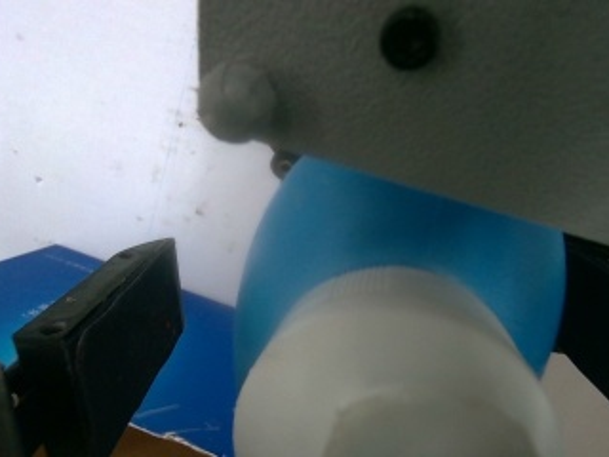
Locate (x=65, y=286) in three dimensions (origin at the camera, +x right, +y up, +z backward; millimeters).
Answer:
(-189, -46, -334)

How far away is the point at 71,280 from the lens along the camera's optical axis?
0.345 meters

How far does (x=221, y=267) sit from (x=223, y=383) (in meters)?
0.121

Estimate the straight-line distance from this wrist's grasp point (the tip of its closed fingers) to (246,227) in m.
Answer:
0.264

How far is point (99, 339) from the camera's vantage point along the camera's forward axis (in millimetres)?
70

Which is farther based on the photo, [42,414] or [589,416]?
[589,416]

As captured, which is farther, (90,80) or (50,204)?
(50,204)

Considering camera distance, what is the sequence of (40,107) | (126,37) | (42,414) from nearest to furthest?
(42,414) → (126,37) → (40,107)

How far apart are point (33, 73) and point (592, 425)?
0.589 m

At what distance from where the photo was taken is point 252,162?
1.161ft

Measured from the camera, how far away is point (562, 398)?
36.0 centimetres

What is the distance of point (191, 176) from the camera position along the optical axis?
1.197 feet

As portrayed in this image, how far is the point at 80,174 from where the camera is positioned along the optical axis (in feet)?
1.249

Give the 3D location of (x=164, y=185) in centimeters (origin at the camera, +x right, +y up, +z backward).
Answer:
(-12.3, 3.8, -37.1)

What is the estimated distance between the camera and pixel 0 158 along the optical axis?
0.391 meters

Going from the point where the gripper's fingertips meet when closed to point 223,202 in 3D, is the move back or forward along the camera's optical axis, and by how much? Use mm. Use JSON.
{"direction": "forward", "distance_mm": 253}

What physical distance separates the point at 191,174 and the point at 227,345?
0.149 m

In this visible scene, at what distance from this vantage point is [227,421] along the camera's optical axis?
25.3 cm

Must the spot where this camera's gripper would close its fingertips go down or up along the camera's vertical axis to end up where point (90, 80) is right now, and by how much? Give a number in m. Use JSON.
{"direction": "up", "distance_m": 0.134}

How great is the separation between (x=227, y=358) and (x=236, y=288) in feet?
0.272

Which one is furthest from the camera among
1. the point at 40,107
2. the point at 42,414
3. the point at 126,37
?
the point at 40,107

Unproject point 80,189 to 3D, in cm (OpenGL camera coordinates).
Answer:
(-20.4, 3.6, -38.4)

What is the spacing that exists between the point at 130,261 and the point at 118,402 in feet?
0.092

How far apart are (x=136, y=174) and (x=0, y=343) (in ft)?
0.555

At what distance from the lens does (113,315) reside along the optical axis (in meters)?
0.074

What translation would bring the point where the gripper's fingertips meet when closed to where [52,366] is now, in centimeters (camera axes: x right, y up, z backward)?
(-5.2, -1.3, 5.0)

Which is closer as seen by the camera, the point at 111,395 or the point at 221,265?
the point at 111,395
